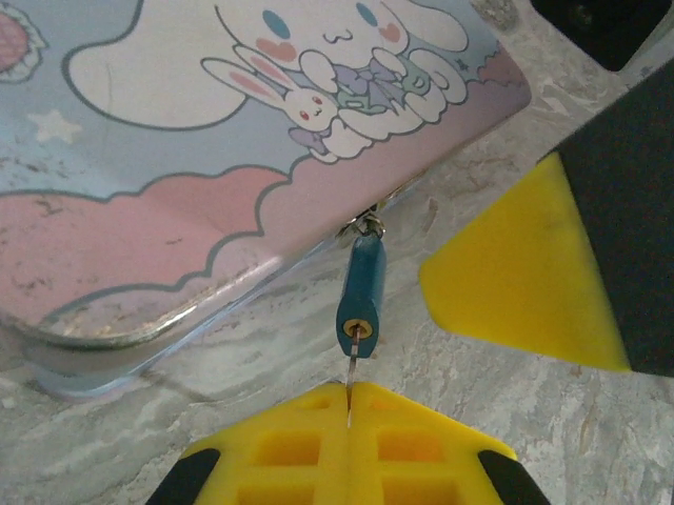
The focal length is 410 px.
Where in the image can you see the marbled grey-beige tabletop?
(263,358)

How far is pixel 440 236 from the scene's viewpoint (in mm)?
208

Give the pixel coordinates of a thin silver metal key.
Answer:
(349, 381)

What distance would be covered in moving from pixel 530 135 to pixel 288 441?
1.012ft

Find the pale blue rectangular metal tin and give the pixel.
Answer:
(158, 210)

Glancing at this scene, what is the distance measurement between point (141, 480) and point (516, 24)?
0.463 m

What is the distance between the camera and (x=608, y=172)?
60 millimetres

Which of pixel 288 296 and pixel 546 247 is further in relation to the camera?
pixel 288 296

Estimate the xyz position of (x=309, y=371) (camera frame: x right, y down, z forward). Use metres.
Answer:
(-0.011, 0.041, 0.143)

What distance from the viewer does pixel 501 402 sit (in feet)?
0.600

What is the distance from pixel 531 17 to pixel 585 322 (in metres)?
0.480

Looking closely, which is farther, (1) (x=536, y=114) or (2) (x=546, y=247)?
(1) (x=536, y=114)

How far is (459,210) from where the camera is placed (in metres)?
0.226

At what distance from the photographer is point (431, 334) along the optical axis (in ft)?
0.586

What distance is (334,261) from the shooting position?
0.552ft

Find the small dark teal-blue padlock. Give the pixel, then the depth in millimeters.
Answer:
(361, 286), 100 millimeters

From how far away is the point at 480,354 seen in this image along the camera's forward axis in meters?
0.188

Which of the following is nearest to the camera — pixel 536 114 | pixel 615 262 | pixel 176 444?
pixel 615 262

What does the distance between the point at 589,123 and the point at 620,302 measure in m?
0.027

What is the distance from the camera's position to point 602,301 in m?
0.062

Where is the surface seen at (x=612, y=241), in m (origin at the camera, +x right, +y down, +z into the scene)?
(0.040, -0.002, 0.061)
